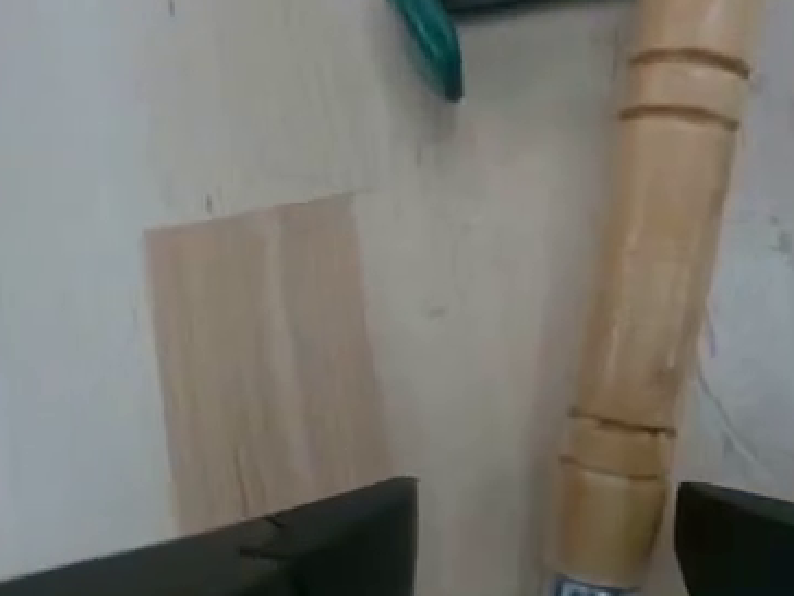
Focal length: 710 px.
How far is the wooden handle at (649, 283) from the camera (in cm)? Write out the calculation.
Real span ≈ 1.5 cm
Edge pixels: (601, 275), (704, 294)
Span in pixels = √((704 - 601)² + (294 - 275)²) = 105 px
Distance = focal length × real span / span in pixels = 710 × 1.5 / 105 = 10.1 cm
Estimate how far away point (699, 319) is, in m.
0.102
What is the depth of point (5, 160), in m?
0.126
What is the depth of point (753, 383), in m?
0.114
